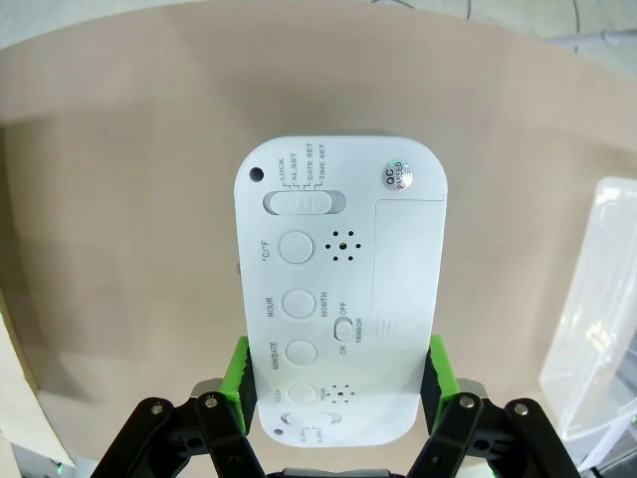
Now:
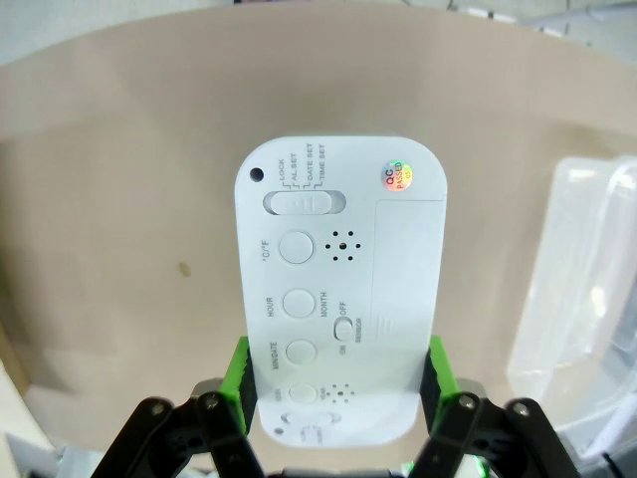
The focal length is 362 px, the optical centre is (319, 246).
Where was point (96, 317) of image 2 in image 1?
[128, 319]
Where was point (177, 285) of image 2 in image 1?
[229, 288]
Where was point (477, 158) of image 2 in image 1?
[534, 175]
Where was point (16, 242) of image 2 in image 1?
[39, 233]
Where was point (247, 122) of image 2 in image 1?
[326, 121]
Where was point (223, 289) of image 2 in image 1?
hidden
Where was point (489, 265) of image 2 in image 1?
[534, 277]
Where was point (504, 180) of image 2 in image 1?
[554, 197]
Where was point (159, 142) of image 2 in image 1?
[227, 133]
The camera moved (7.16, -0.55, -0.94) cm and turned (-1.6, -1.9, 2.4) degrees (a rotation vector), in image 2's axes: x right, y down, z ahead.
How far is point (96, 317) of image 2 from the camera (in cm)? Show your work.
In image 1: (128, 319)
Lens distortion: too large to triangulate
Depth by eye ~ 35.9 cm
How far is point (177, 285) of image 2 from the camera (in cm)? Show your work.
In image 1: (229, 288)
Lens distortion: too large to triangulate
Depth by eye ~ 34.7 cm
